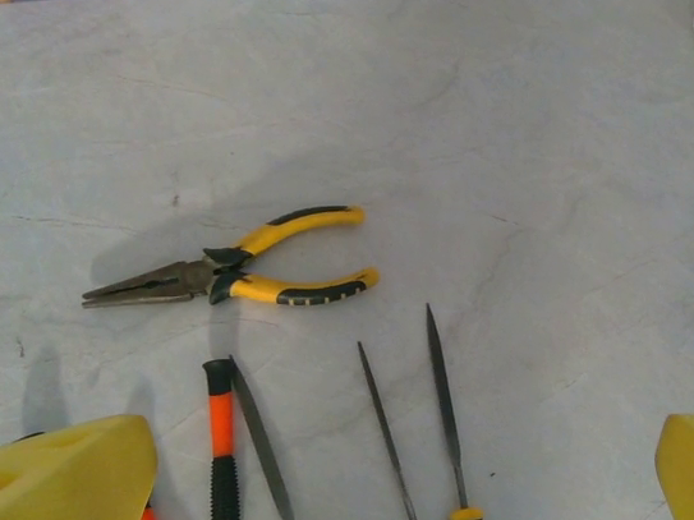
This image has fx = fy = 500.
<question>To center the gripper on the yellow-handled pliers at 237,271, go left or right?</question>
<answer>left</answer>
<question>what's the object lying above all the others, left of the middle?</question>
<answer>a pair of long-nose pliers</answer>
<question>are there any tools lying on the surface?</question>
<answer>yes, there are several</answer>
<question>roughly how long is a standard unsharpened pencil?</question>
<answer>a new pencil is about 19 cm long.</answer>
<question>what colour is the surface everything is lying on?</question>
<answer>it's a light grey.</answer>
